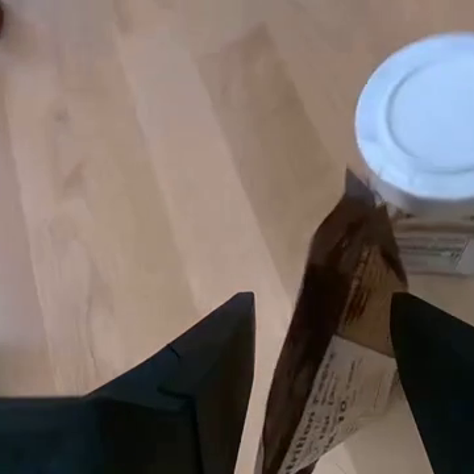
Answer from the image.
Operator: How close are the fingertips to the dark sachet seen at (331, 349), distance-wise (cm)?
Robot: roughly 1.5 cm
